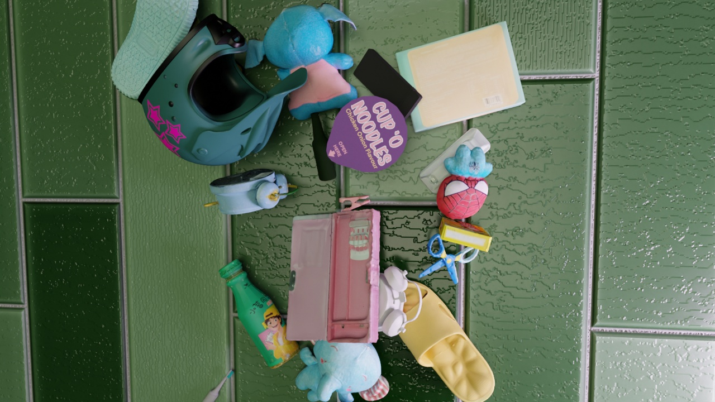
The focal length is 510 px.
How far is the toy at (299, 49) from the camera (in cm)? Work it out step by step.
Opposite edges: (301, 5), (301, 120)
Physical size ≈ 20.4 cm
Size in pixels = 120 − 5 = 115 px
Distance from the camera = focal length × physical size / size in pixels = 510 × 20.4 / 115 = 90.5 cm
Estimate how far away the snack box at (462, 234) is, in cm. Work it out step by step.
Opposite edges: (439, 226), (491, 241)
Physical size ≈ 9.0 cm
Size in pixels = √((491 − 439)² + (241 − 226)²) = 54 px
Distance from the camera = focal length × physical size / size in pixels = 510 × 9.0 / 54 = 85.0 cm
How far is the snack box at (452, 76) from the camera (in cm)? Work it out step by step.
Opposite edges: (400, 74), (511, 45)
Physical size ≈ 20.0 cm
Size in pixels = √((511 − 400)² + (74 − 45)²) = 115 px
Distance from the camera = focal length × physical size / size in pixels = 510 × 20.0 / 115 = 88.7 cm
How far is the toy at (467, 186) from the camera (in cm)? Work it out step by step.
Opposite edges: (474, 147), (457, 219)
Physical size ≈ 12.9 cm
Size in pixels = √((474 − 457)² + (219 − 147)²) = 74 px
Distance from the camera = focal length × physical size / size in pixels = 510 × 12.9 / 74 = 88.9 cm
